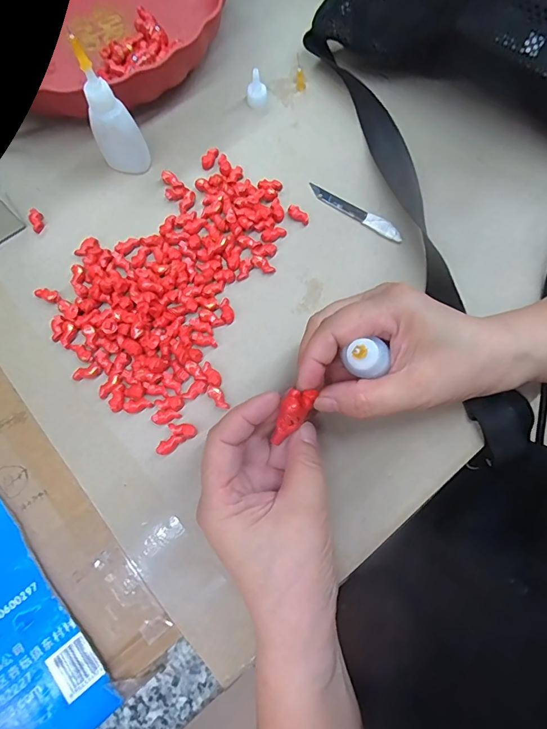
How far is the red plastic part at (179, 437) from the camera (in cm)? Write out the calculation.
Edge pixels: (155, 451), (193, 425)
Real size parallel to the image plane ≈ 2.9 cm
Size in pixels = √((193 − 155)² + (451 − 425)²) = 46 px
Focal length ≈ 400 px
Depth = focal length × real size ÷ size in pixels = 400 × 2.9 ÷ 46 = 25.2 cm
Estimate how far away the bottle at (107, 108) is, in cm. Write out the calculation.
Edge pixels: (69, 34), (140, 174)
Real size parallel to the image plane ≈ 10.8 cm
Size in pixels = √((140 − 69)² + (174 − 34)²) = 157 px
Depth = focal length × real size ÷ size in pixels = 400 × 10.8 ÷ 157 = 27.5 cm
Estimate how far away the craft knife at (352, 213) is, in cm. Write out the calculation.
Edge pixels: (310, 185), (401, 238)
Real size parallel to the image plane ≈ 8.1 cm
Size in pixels = √((401 − 310)² + (238 − 185)²) = 105 px
Depth = focal length × real size ÷ size in pixels = 400 × 8.1 ÷ 105 = 30.9 cm
